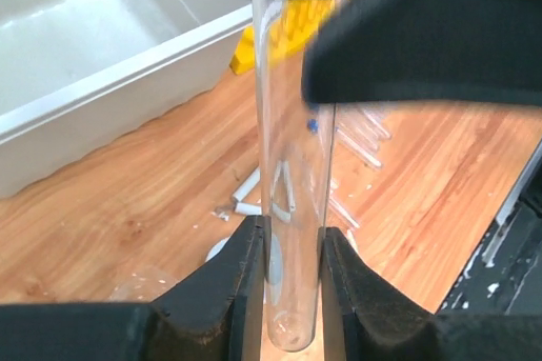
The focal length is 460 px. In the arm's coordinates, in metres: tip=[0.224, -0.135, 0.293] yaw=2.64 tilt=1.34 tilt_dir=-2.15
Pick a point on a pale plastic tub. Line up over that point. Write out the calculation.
Pale plastic tub: at (38, 27)
Where the gripper would land: (294, 230)
Error right in the picture ≈ -0.198 m
Error up in the picture ≈ 0.278 m
Picture right, in the arm's axes = (cos(yaw), sin(yaw)) = (cos(2.64), sin(2.64)) = (-0.877, 0.481)
Picture up, in the arm's axes = (-sin(yaw), cos(yaw)) = (-0.481, -0.877)
Move = error right × picture right + error up × picture up = -0.198 × (-0.877, 0.481) + 0.278 × (-0.481, -0.877) = (0.040, -0.339) m
Goal = tip + move = (0.224, -0.135) + (0.040, -0.339) = (0.264, -0.474) m
Distance to move = √(0.040² + (-0.339)²) = 0.341 m
Lined up before moving (within 0.02 m)? 0.341 ≥ 0.02, so no
